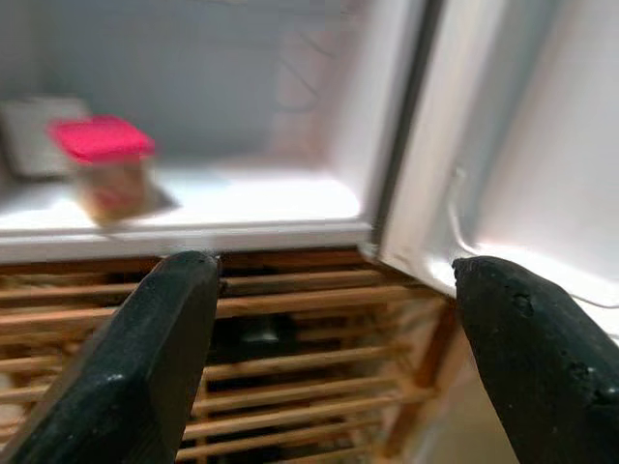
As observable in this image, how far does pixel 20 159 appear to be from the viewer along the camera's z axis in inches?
13.55

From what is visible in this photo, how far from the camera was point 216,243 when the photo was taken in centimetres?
37.7

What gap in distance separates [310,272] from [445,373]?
239 mm

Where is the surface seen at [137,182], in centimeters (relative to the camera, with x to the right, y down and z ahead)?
(-15.0, -3.9, 33.8)

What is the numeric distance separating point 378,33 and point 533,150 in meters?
0.194

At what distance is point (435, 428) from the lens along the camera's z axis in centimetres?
56.9

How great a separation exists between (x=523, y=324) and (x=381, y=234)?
34.0cm

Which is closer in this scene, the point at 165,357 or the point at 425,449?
the point at 165,357

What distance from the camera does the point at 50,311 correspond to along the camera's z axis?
0.321m

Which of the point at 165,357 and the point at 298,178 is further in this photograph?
the point at 298,178

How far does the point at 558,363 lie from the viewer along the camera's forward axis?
6.2cm

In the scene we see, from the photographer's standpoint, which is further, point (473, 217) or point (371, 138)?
point (371, 138)

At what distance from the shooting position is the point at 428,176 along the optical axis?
33.5 cm

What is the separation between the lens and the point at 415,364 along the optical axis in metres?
0.549

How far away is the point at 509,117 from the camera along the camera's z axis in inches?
11.27

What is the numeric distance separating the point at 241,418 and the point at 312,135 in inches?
14.94

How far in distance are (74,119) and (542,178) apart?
1.347 ft

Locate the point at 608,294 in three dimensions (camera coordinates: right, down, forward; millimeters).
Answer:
(208, 47, 271)

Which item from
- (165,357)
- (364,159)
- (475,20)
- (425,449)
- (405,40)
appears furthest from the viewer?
(425,449)

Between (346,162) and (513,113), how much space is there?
220 millimetres

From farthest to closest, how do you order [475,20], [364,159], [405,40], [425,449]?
[425,449], [364,159], [405,40], [475,20]

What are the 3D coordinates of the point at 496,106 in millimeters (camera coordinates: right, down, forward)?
(135, -88, 282)

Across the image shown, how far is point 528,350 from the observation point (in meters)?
0.070
